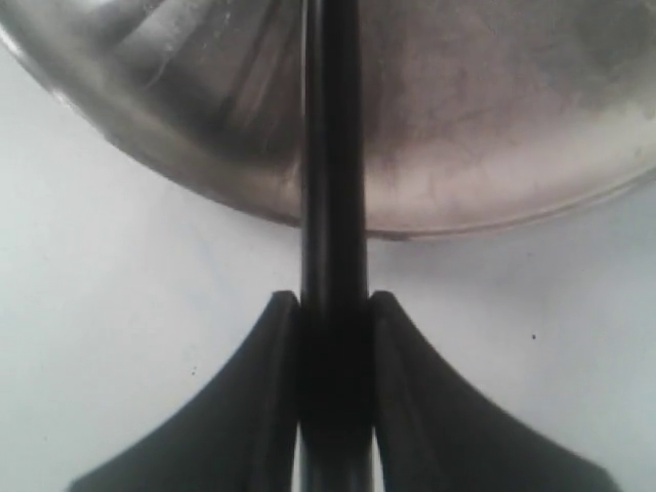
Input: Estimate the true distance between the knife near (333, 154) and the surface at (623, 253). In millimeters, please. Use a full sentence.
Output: Taking depth into account, the knife near (333, 154) and the surface at (623, 253) are 93 mm apart.
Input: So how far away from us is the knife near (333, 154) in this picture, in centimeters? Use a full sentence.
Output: The knife near (333, 154) has a depth from the camera of 11.4 cm.
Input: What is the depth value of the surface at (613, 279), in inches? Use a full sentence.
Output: The surface at (613, 279) sits 5.8 in from the camera.
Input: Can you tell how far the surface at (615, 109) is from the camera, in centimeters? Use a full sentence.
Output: The distance from the camera to the surface at (615, 109) is 13.5 cm.
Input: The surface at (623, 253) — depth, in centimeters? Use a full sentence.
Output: In camera coordinates, the surface at (623, 253) has a depth of 14.6 cm.
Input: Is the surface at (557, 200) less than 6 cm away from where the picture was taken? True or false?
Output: false
